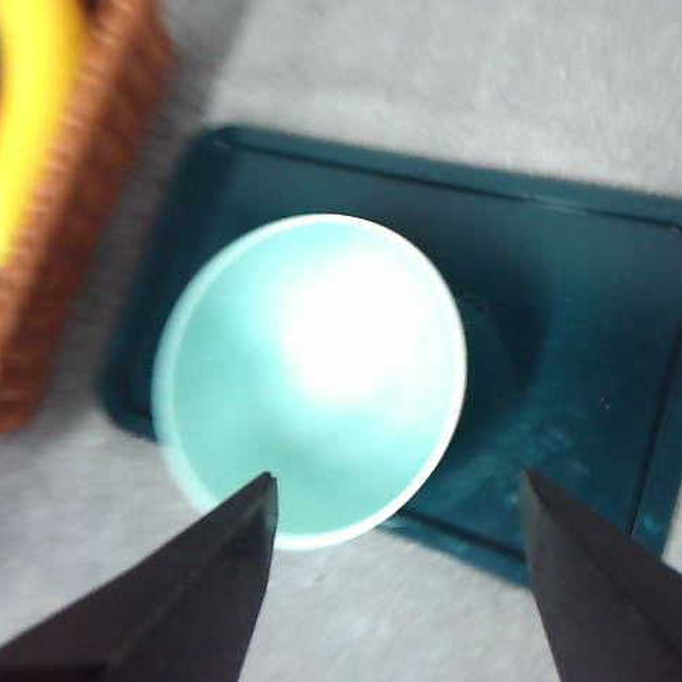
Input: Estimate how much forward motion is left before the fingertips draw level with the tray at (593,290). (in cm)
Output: 14.6 cm.
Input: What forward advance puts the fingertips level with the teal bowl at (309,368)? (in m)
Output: 0.163 m.
